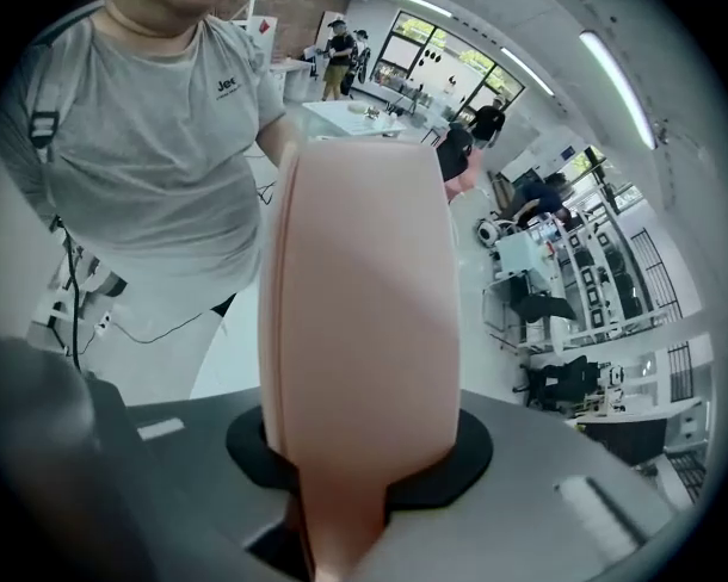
Q: How far are point x=499, y=204 and the folder at x=362, y=310 from each other (meters)? Just the number.
A: 4.91
Q: How far away from the viewer does the folder at x=362, y=310 sit (meters)? Just the number.
A: 0.05
Q: What's the 3D distance point x=357, y=317 to point x=270, y=185 (meters)? Just the number.
A: 2.10
Q: Can you tell me whether point x=463, y=255 or point x=468, y=385 is closer to the camera?
A: point x=468, y=385
